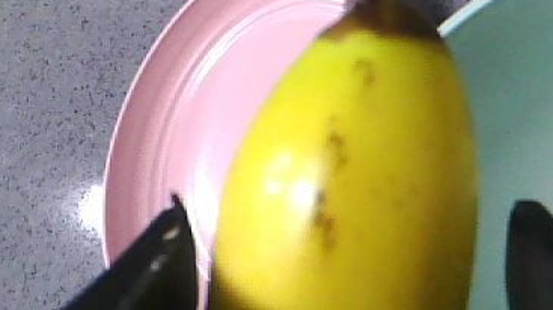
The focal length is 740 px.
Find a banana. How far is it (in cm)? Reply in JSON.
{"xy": [347, 232], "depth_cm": 9.1}
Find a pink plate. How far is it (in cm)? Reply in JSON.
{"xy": [234, 39], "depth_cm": 38.8}
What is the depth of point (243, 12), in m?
0.384
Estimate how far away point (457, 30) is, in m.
0.200
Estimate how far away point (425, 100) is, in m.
0.098
